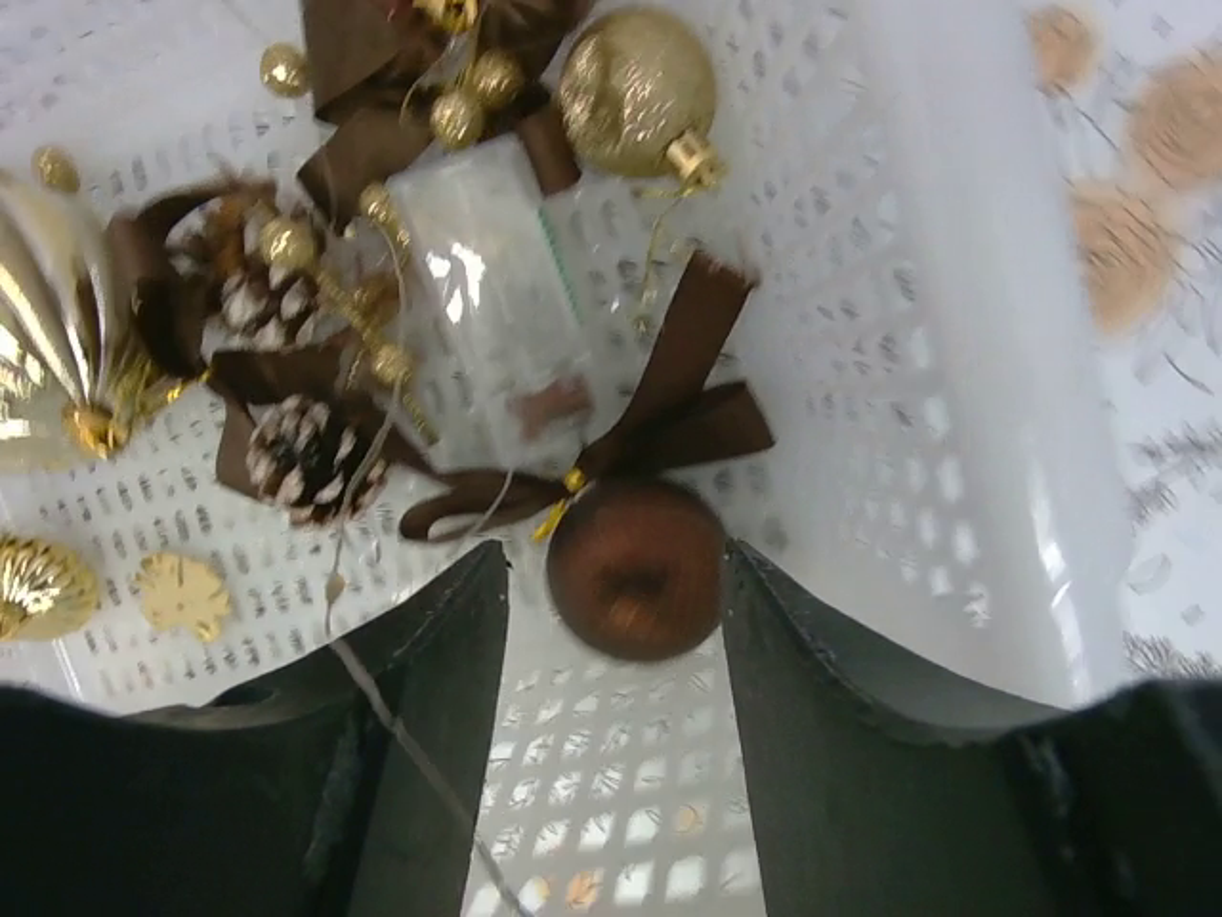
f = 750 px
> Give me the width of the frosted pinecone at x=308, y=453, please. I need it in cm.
3.5 centimetres
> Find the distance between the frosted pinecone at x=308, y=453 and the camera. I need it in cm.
19.4 centimetres
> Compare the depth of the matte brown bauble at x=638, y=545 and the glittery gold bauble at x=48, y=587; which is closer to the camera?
the matte brown bauble
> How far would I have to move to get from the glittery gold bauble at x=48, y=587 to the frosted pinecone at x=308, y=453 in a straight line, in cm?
14.5 centimetres
